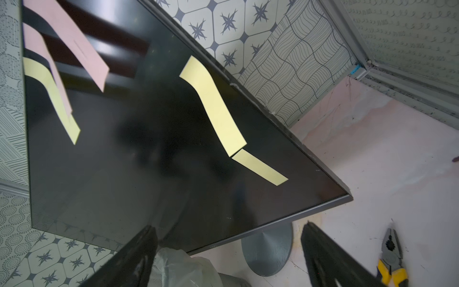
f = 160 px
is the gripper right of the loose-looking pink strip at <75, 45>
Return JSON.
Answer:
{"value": true}
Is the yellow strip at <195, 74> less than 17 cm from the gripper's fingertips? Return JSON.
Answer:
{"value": true}
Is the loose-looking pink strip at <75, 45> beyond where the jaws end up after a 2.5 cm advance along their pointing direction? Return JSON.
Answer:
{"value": true}
